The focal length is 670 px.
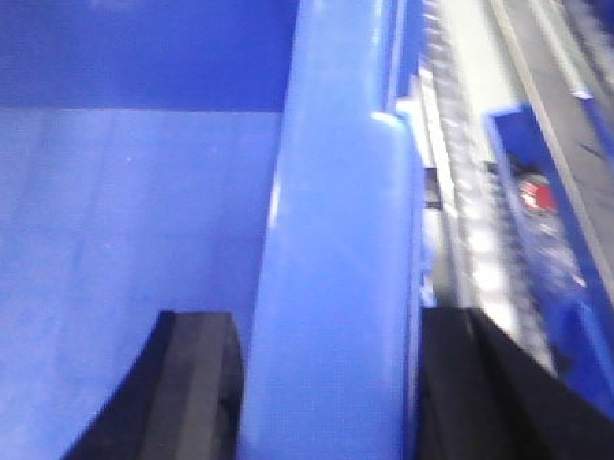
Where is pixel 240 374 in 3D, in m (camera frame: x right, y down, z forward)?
(-0.010, 0.021, 0.102)

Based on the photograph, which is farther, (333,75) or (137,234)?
(137,234)

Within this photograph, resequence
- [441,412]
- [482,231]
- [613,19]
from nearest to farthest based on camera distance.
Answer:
1. [441,412]
2. [482,231]
3. [613,19]

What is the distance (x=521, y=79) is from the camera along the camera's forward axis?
64.7 cm

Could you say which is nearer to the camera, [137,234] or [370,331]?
[370,331]

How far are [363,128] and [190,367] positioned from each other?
0.151 feet

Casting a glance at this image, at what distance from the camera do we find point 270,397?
0.298 feet

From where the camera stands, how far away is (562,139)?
57.5cm

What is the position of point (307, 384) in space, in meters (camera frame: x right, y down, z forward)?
(0.000, 0.020, 0.091)

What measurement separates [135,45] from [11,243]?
10.1 centimetres

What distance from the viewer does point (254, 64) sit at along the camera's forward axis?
29.5 cm

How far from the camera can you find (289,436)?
89mm

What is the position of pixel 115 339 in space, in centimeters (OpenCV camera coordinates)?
(-7.5, 4.2, 27.3)

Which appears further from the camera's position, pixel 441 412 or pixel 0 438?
pixel 0 438

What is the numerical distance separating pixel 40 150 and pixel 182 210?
7.6 centimetres

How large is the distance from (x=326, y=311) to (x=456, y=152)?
0.554 m

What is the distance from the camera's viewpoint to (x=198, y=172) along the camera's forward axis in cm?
30.7

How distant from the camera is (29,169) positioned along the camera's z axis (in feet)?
1.034

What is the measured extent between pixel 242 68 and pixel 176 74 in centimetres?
2.9

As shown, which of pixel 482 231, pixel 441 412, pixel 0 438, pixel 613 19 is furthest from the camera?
pixel 613 19

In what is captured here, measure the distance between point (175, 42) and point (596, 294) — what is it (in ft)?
1.062

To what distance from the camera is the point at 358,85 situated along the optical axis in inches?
4.50

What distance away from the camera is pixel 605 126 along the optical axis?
1.944 ft
